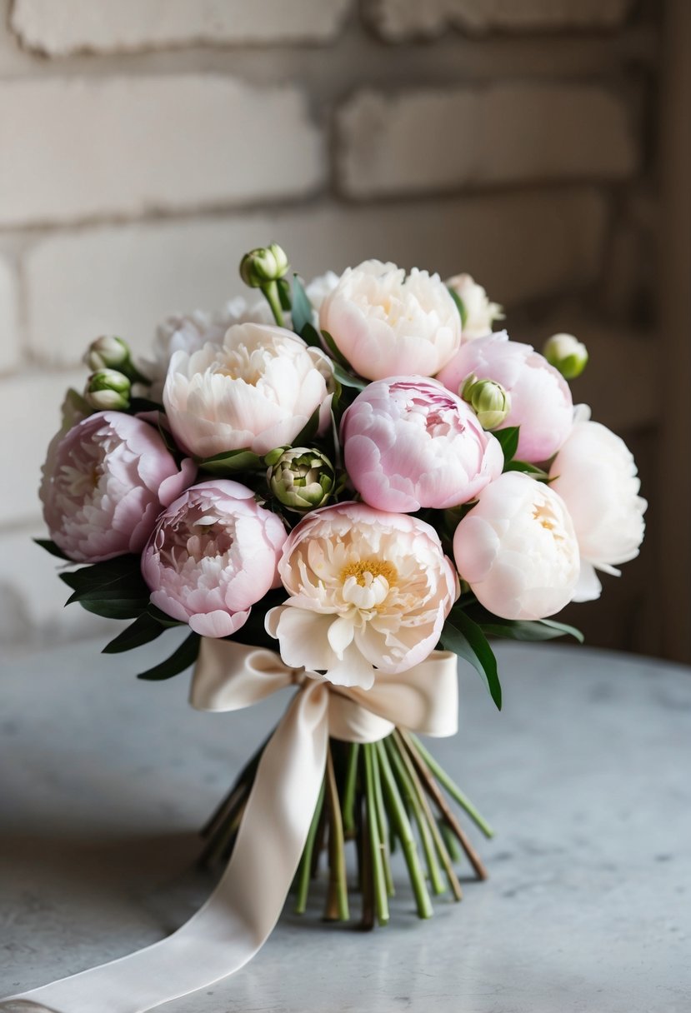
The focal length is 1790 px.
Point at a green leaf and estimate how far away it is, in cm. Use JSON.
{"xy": [473, 650], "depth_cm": 95.4}
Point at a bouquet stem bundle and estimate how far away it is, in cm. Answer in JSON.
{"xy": [375, 825], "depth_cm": 104.2}
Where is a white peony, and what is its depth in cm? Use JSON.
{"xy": [600, 500], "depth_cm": 98.1}
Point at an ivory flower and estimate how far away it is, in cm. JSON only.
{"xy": [362, 594], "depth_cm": 89.8}
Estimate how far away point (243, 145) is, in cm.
144.9
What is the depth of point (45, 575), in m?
1.459
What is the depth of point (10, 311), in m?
1.368
